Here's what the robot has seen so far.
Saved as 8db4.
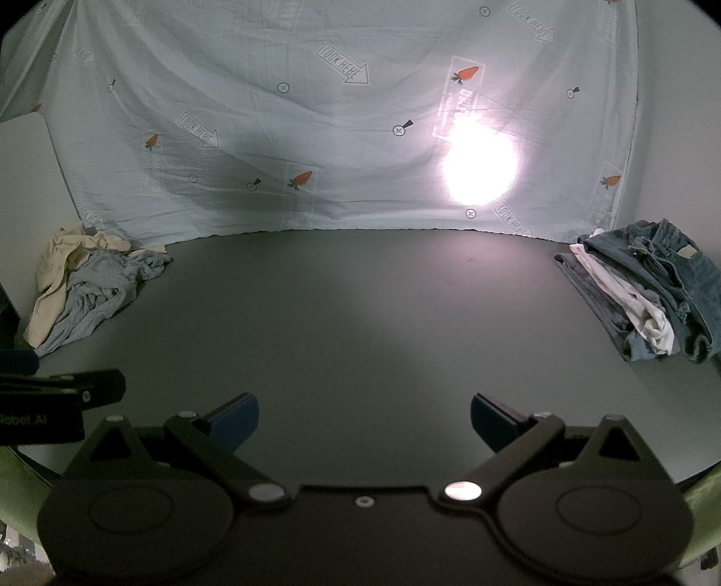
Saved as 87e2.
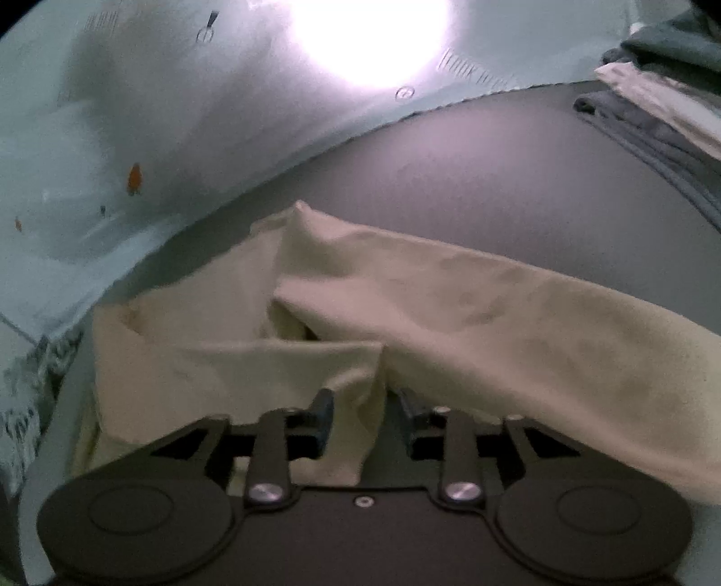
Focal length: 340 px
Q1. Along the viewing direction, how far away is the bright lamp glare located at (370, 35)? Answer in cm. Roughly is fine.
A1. Roughly 33 centimetres.

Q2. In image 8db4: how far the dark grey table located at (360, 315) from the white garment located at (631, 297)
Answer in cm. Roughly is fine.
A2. Roughly 48 centimetres.

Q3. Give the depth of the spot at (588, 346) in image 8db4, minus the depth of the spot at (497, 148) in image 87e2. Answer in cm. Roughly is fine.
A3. 17 centimetres.

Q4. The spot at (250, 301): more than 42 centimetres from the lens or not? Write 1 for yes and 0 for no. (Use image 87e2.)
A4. 0

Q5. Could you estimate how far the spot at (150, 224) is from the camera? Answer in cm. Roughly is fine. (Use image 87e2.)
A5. Roughly 53 centimetres.

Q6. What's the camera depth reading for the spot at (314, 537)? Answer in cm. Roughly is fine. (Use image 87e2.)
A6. Roughly 4 centimetres.

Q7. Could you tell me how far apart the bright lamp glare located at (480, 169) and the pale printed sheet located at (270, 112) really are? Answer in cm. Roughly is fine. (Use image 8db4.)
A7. Roughly 53 centimetres.

